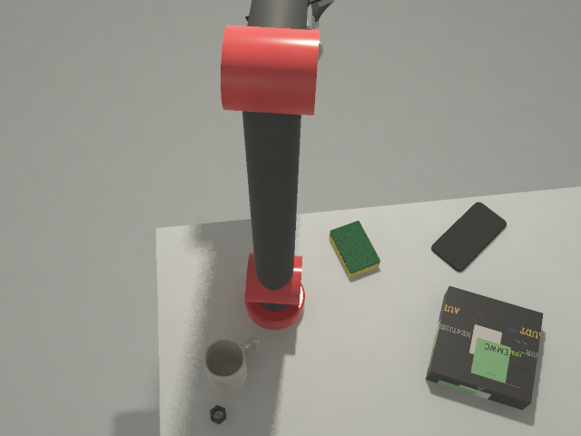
**Question:** Which is at less depth: the box at [486, 348] or the spot at [213, 162]?
**Answer:** Between the box at [486, 348] and the spot at [213, 162], the one that comes first in depth is the box at [486, 348].

**Question:** Work out how far the phone at [468, 236] is from the camera's viewpoint.
**Answer:** The phone at [468, 236] has a depth from the camera of 1.28 meters.

**Question:** How much extra depth does the spot at [135, 278] have over the sponge at [354, 249]?
**Answer:** With the sponge at [354, 249] set to zero depth, the spot at [135, 278] sits at 0.79 meters.

**Question:** From the camera, how far is the spot at [527, 190]?
**Answer:** In camera coordinates, the spot at [527, 190] has a depth of 2.23 meters.

**Question:** How far would I have to move to get from the phone at [468, 236] to the sponge at [354, 249] in a straight line?
**Answer:** The 3D distance between the phone at [468, 236] and the sponge at [354, 249] comes to 0.23 meters.

**Question:** Depth of the spot at [164, 93] from the viewer?
**Answer:** Measured from the camera, the spot at [164, 93] is 2.42 meters away.

